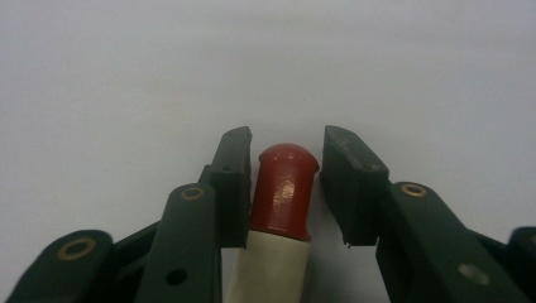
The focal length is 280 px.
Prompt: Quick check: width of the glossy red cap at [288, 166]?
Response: ~0.018 m

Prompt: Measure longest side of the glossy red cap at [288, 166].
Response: ~0.029 m

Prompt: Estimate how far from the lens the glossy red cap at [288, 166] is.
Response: ~0.088 m

